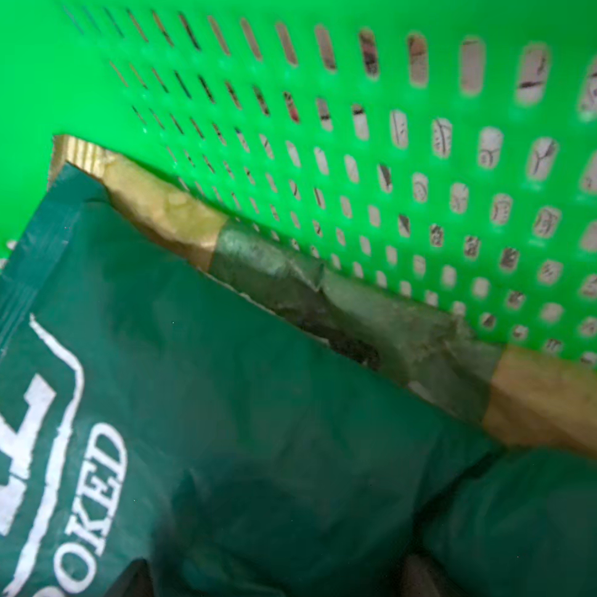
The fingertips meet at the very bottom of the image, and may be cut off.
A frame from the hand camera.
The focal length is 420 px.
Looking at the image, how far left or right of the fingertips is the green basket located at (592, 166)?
right 42 mm
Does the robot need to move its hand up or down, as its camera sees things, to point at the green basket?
up
